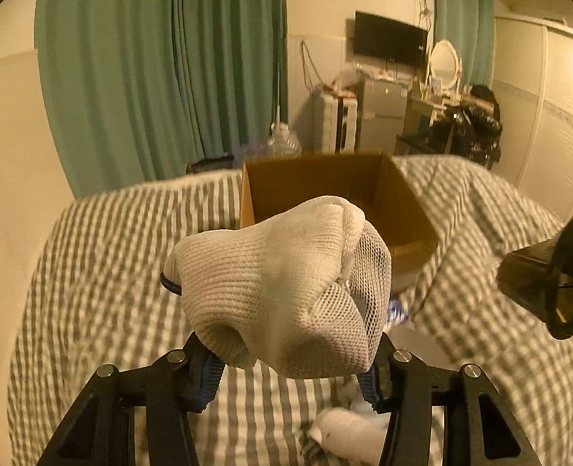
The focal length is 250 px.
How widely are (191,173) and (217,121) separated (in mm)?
569

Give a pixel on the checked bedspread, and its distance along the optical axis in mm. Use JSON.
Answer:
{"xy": [105, 275], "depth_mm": 307}

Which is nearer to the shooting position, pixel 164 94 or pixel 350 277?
pixel 350 277

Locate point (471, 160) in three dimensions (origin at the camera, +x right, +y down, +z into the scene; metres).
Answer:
(1.088, -0.444, 1.148)

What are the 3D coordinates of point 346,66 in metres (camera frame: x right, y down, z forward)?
(0.522, -1.480, 1.824)

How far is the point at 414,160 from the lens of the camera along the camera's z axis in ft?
1.635

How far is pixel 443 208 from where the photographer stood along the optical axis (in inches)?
15.07

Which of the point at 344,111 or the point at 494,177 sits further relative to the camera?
the point at 344,111

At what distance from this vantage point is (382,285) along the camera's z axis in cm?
7.5

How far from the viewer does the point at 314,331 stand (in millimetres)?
60

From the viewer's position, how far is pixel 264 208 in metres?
0.418

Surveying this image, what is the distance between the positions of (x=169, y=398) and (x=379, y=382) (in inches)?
2.65

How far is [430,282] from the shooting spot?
316mm

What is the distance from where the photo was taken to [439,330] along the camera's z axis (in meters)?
0.250

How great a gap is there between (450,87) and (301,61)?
1.503 metres

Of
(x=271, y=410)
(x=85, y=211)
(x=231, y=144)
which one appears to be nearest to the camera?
(x=271, y=410)

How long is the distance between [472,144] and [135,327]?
167.1 centimetres

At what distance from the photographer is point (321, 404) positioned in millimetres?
220
